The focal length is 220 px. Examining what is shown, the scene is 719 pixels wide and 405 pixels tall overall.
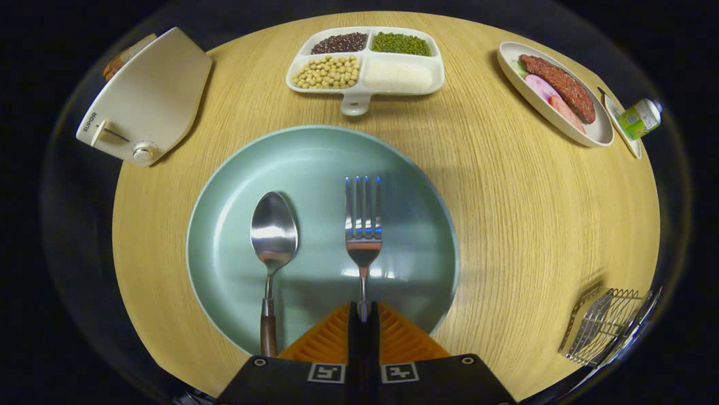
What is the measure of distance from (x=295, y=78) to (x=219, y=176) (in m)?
0.137

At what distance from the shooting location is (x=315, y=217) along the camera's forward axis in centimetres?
16.6

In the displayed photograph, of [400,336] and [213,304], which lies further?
[213,304]

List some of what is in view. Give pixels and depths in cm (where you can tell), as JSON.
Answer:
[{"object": "bench", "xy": [522, 234], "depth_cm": 15.4}, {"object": "spoon", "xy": [272, 247], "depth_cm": 15.2}, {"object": "pale appliance", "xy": [146, 100]}, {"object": "plate", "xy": [305, 160], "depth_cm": 17.0}, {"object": "wire cutlery holder", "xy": [603, 325]}, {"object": "fork", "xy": [363, 234], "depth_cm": 14.3}]

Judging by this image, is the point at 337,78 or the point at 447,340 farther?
the point at 337,78

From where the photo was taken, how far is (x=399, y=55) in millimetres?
188

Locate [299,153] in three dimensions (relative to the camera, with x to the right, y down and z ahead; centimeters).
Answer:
(-4.8, -4.5, 16.8)

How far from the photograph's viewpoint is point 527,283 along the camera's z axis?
0.472 ft

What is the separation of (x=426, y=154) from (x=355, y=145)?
0.206 feet

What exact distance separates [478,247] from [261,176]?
18.9 cm

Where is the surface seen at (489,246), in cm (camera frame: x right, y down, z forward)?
(10.6, 4.0, 15.6)

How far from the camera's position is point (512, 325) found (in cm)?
13.7

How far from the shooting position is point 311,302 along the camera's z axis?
15.2 centimetres

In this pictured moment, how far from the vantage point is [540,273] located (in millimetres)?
143

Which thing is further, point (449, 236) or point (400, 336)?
point (449, 236)

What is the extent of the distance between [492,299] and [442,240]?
8.6 centimetres

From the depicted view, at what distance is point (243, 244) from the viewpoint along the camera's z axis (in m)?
0.165

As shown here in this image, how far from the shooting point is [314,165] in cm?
17.0
